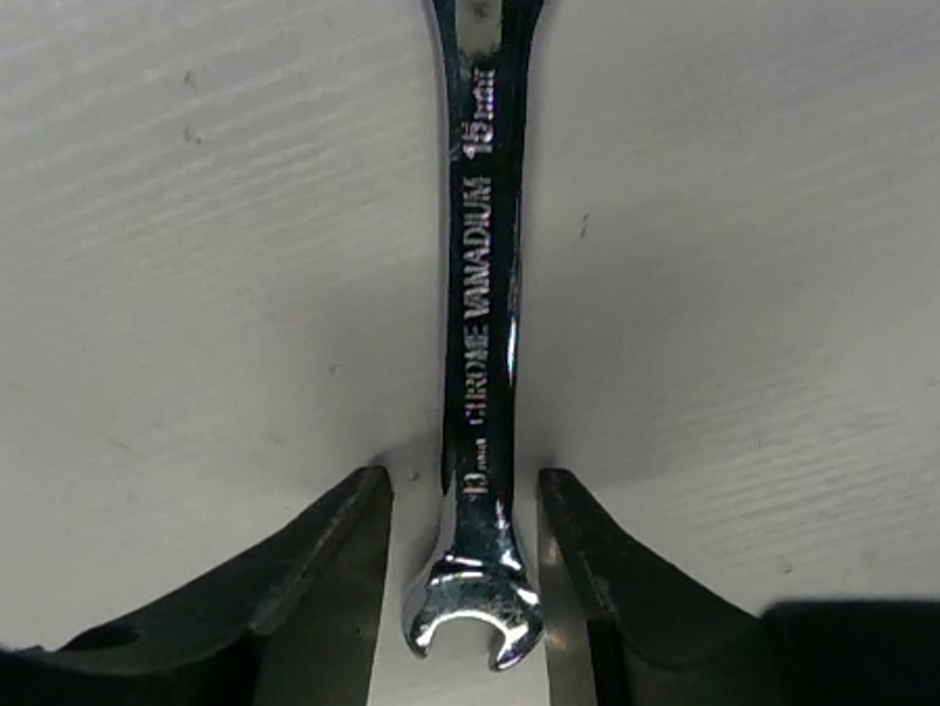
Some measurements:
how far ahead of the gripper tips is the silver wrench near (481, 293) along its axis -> 13 millimetres
